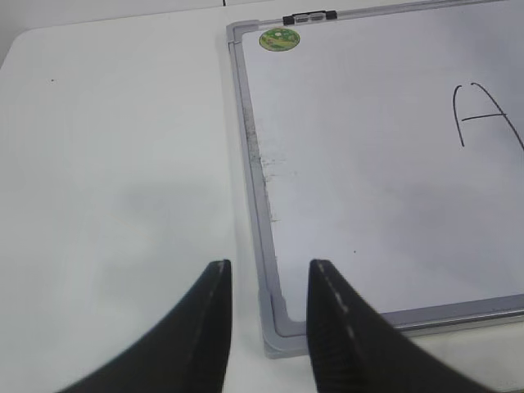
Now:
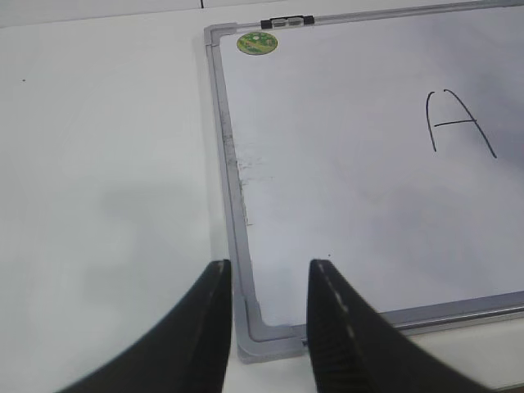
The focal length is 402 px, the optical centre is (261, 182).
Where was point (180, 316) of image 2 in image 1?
on the gripper
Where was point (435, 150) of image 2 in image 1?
[462, 145]
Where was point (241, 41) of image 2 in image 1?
[263, 37]
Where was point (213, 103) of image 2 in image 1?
[236, 100]
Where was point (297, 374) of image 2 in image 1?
hidden
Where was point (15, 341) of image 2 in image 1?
[48, 333]
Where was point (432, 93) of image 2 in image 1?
[459, 87]
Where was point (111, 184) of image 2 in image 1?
[138, 181]
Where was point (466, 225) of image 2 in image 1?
[495, 222]
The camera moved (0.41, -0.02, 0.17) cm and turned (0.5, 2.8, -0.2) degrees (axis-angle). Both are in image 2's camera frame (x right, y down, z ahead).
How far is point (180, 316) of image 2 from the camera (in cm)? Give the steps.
Same point in image 1: it moves with the camera, so can't triangulate
Depth by eye: about 8.6 cm
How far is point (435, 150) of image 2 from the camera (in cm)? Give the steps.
Same point in image 1: (462, 145)
Lens distortion: small
With the camera's turn undone = (462, 145) rotated by (-0.5, -2.8, 0.2) degrees = (438, 150)
Disparity in x = 438 - 435 = 3 px, too small to triangulate
Depth by eye: about 44.0 cm
